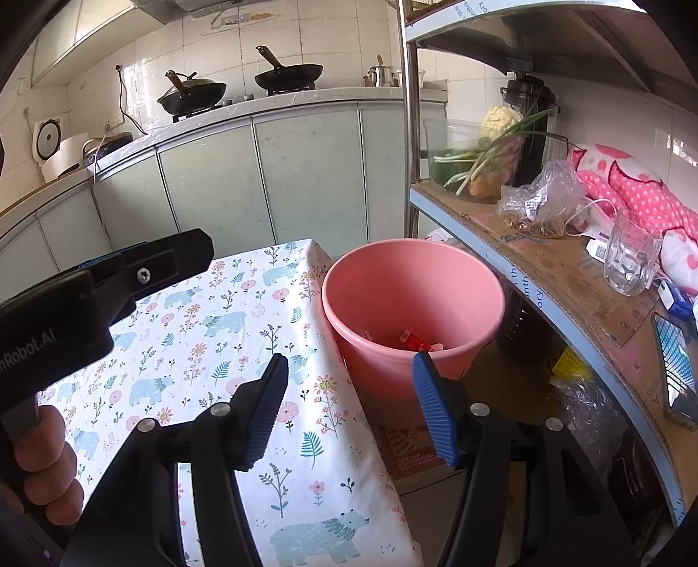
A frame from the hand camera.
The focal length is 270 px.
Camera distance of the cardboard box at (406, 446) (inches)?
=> 14.6
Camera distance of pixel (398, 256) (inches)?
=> 16.2
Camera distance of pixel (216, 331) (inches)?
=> 11.7
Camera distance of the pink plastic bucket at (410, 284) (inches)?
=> 16.9
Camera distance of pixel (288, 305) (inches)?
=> 12.8
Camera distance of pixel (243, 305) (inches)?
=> 13.2
